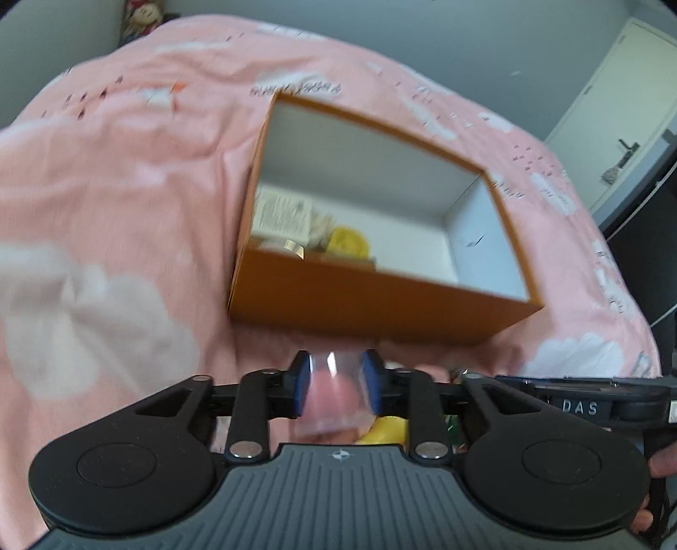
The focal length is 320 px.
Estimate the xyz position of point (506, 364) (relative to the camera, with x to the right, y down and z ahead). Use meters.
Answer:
(0.199, 0.098, 0.330)

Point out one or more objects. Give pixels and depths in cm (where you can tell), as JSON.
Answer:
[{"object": "orange cardboard box", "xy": [381, 305], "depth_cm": 24.9}, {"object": "printed white carton", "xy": [284, 212], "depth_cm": 32.1}, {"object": "clear glass cup", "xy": [334, 394]}, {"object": "pink cloud-print bedspread", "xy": [127, 191], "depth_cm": 20.4}, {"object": "white door", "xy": [626, 106]}]

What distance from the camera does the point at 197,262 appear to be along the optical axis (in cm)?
23.4

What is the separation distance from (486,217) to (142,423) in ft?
1.396

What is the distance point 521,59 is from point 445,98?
147.6 cm

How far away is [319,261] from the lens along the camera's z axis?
0.196 metres

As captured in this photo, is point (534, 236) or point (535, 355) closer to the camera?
point (535, 355)

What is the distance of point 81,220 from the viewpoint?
164 millimetres

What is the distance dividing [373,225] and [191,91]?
0.356m

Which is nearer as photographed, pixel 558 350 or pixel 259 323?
pixel 259 323

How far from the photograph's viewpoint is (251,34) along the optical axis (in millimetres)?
618

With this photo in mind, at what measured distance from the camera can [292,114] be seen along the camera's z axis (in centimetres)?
31.4

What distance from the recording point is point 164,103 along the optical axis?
320mm

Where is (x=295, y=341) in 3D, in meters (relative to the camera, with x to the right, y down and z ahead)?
(-0.040, 0.052, 0.280)

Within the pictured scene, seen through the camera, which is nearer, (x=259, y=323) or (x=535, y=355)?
(x=259, y=323)

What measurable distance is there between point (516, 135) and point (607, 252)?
57.0 centimetres

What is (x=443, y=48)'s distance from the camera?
1.623m

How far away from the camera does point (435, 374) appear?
283mm
